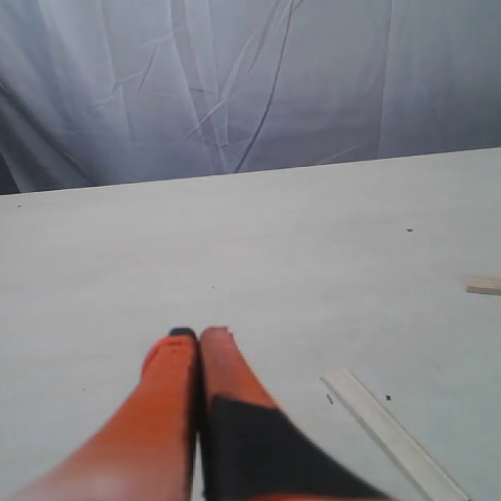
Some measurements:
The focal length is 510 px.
wrist cam says up or down from the gripper's centerline for the wooden stick at (436, 485)?
down
Work out how far left or right the wooden stick at (436, 485) is from the claw. In centimeters, please. Use signs: + is right.
13.6
Along the approach direction, how far must the gripper still advance to reach the wooden stick at (436, 485) in centimeters?
12.5
